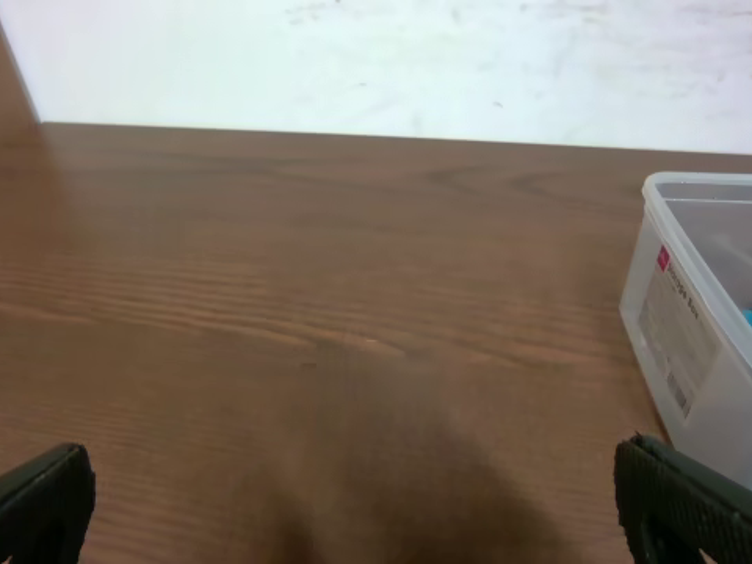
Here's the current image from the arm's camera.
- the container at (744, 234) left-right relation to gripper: Right
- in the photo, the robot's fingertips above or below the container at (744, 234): Below
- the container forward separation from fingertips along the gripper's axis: 23.8 cm
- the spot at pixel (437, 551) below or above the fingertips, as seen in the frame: Below
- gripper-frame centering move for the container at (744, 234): Right by 24.3 cm, down by 4.3 cm
